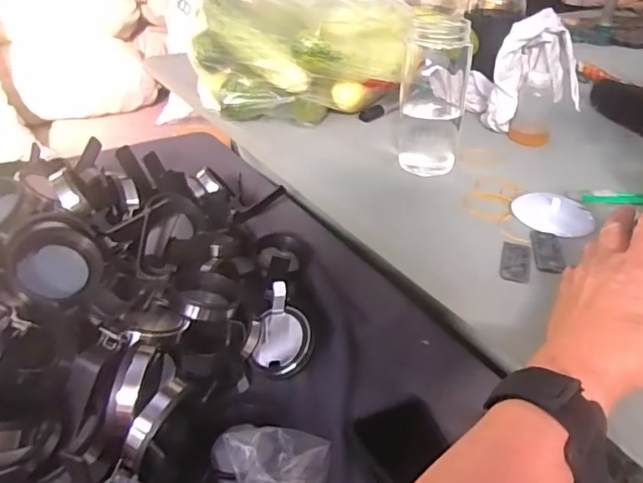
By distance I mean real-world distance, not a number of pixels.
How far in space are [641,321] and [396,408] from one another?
30.4 centimetres

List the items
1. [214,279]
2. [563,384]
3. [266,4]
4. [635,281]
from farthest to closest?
[266,4] > [214,279] > [635,281] > [563,384]

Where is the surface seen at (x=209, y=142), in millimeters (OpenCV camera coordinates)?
(-220, -203, 1043)

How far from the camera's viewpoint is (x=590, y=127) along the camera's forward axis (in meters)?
0.648

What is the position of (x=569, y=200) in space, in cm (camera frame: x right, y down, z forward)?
(24.3, -4.0, 46.7)

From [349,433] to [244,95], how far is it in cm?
40.7

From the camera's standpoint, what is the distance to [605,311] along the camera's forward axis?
0.918 ft

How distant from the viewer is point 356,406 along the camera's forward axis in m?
0.523

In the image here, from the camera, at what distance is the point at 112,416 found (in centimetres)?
42.0

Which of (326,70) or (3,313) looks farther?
(326,70)

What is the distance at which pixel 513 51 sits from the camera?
55.5cm

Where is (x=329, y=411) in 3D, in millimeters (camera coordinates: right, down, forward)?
(12, 162, 517)

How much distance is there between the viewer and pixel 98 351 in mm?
469

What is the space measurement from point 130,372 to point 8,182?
0.264m

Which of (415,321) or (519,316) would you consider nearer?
(519,316)

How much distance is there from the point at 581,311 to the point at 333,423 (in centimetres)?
28.7

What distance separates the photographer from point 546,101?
579 mm

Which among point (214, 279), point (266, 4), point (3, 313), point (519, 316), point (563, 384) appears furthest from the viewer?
point (266, 4)

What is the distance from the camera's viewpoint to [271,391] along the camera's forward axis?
0.545m

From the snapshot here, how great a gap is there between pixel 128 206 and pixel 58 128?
2.077 meters

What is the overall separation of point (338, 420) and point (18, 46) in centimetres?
259.5

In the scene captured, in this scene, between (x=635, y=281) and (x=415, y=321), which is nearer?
(x=635, y=281)

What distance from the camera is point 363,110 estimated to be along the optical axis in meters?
0.671
